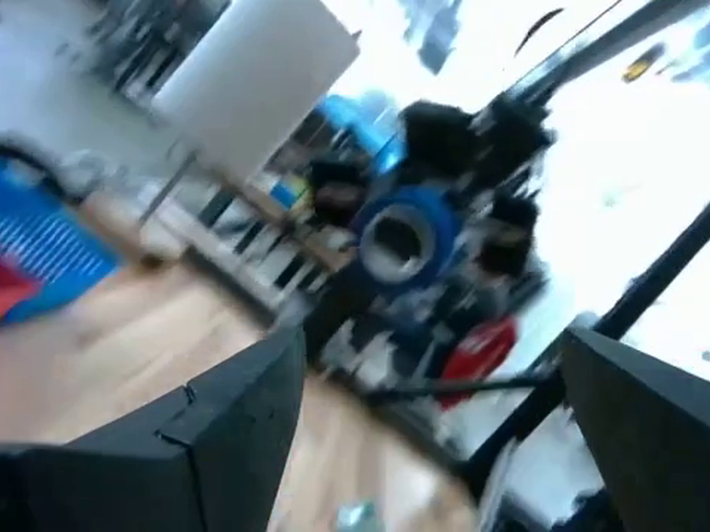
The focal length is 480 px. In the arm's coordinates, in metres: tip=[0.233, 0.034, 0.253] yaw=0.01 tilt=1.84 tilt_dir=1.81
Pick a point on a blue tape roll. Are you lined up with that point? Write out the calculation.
Blue tape roll: pixel (413, 200)
Spot straight below the gripper: below the picture
Gap right in the picture ≈ -0.038 m
Gap up in the picture ≈ 0.187 m
Picture right, in the arm's axes = (cos(yaw), sin(yaw)) = (cos(0.01), sin(0.01)) = (1.000, 0.010)
Picture up, in the arm's axes = (-sin(yaw), cos(yaw)) = (-0.010, 1.000)
Move = gap right · picture right + gap up · picture up = -0.038 · (1.000, 0.010) + 0.187 · (-0.010, 1.000) = (-0.040, 0.187) m
Target = tip + move = (0.233, 0.034) + (-0.040, 0.187) = (0.193, 0.221) m
Length of the move = √((-0.040)² + 0.187²) = 0.191 m
Lined up (within 0.02 m)? 0.191 ≥ 0.02, so no
